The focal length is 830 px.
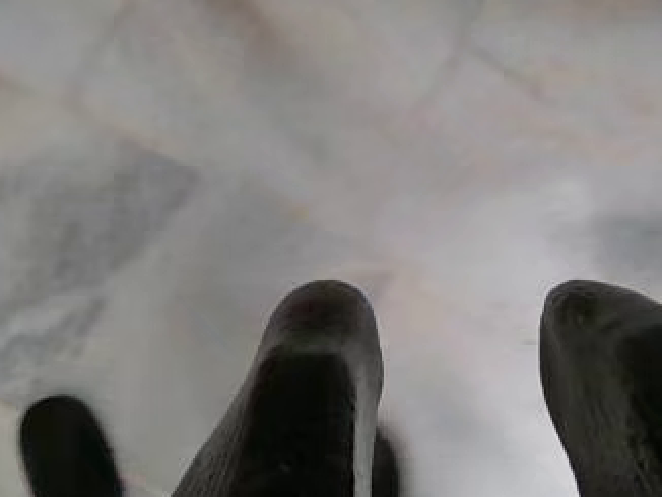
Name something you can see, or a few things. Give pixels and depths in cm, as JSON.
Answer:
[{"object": "pale marble floor", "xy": [332, 39], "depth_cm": 68.3}]

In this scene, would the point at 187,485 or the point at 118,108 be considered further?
the point at 118,108

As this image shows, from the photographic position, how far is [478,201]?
2.118ft

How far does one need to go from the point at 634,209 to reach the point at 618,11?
0.16 meters

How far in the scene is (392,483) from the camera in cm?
62.4

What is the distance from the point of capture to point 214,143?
68.7 cm

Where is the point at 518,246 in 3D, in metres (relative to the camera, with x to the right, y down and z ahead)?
(0.148, -0.001, 0.636)

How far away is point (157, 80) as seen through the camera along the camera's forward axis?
0.70m

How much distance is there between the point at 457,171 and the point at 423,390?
0.574 ft

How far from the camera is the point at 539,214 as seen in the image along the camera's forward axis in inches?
25.07

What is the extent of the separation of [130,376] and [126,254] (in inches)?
3.92

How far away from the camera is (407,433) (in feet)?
2.06

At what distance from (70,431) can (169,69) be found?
306mm

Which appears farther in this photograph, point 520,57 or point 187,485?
point 520,57

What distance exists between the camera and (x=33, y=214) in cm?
70.3

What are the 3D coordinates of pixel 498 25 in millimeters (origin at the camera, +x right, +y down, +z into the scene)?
(137, -181, 661)

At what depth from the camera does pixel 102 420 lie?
673 mm
